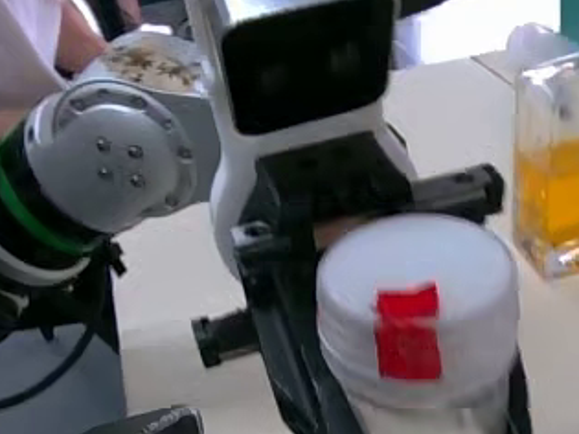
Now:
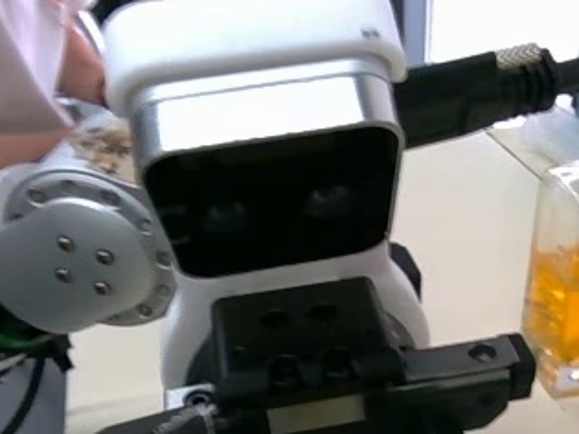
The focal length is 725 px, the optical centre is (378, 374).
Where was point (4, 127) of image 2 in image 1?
[16, 103]
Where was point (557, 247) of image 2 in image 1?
[535, 142]
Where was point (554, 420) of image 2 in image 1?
[546, 298]
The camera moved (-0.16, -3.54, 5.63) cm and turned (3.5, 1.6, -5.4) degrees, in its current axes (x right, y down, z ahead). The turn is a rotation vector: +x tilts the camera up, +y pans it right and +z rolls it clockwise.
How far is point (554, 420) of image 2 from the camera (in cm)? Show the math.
Same point in image 1: (546, 298)
Lens distortion: small
Corrected for the turn = (546, 298) rotated by (-3.5, -1.6, 5.4) degrees = (528, 358)
Parallax in y = 358 - 420 = -62 px
Pixels from centre = 358 - 374 = -16 px
Depth = (focal length * move down - pixels from centre * move ahead) / parallax = (725 * (-3.54) - (-16) * 5.63) / (-62) = (-2566.5 - (-90.08)) / (-62) = -2476.42 / (-62) = 39.9 cm
